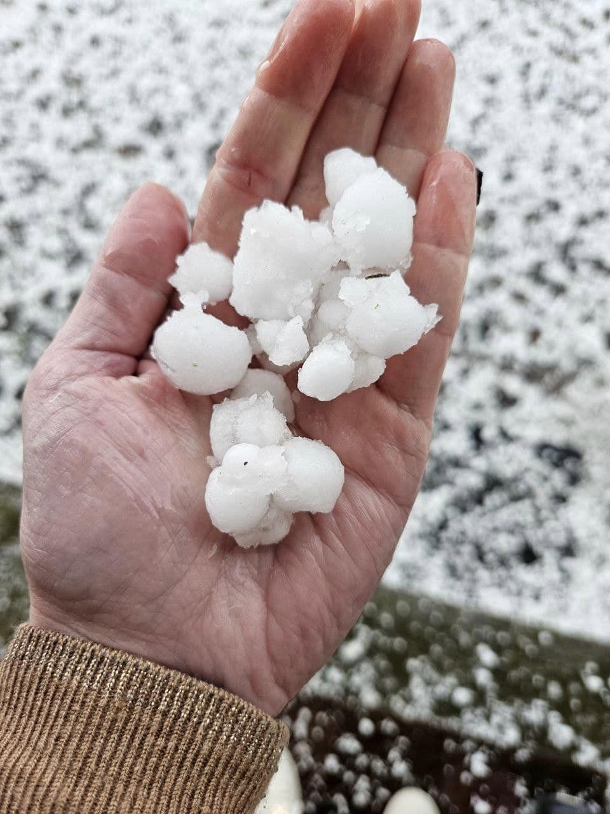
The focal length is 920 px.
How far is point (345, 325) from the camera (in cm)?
21.2
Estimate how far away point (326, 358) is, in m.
0.204
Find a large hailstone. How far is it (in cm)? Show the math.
Location: (265, 472)
Opposite edges: (232, 400), (290, 529)
Size in pixels = √((290 − 232)² + (529 − 400)²) = 141 px
Actual size ≈ 3.1 cm
Distance = focal length × actual size ÷ size in pixels = 920 × 3.1 ÷ 141 = 20.2 cm
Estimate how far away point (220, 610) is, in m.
0.205
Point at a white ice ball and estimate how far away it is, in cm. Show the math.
Location: (279, 263)
Opposite edges: (263, 318), (297, 206)
Size in pixels = √((297 − 263)² + (318 − 206)²) = 117 px
Actual size ≈ 2.7 cm
Distance = focal length × actual size ÷ size in pixels = 920 × 2.7 ÷ 117 = 21.2 cm
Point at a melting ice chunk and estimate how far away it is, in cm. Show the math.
Location: (200, 350)
Opposite edges: (162, 323), (241, 378)
Size in pixels = √((241 − 162)² + (378 − 323)²) = 96 px
Actual size ≈ 2.2 cm
Distance = focal length × actual size ÷ size in pixels = 920 × 2.2 ÷ 96 = 21.1 cm
